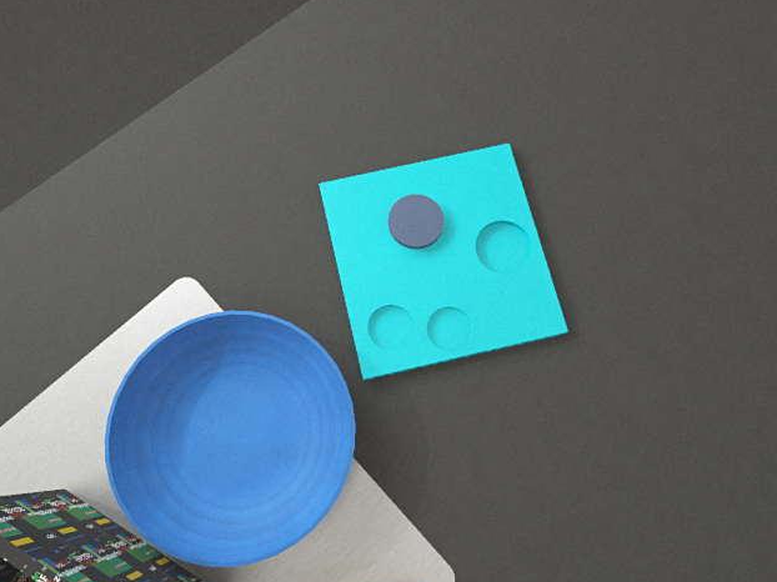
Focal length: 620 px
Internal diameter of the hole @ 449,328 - 37 mm
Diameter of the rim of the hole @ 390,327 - 38 mm
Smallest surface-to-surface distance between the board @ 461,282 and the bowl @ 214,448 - 28 mm
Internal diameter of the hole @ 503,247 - 47 mm
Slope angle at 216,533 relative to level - 39 deg
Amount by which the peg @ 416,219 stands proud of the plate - 7 mm
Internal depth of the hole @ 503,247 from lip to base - 7 mm
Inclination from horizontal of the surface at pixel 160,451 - 29 deg
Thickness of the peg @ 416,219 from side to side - 47 mm
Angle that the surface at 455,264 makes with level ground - 0 deg
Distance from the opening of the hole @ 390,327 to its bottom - 5 mm
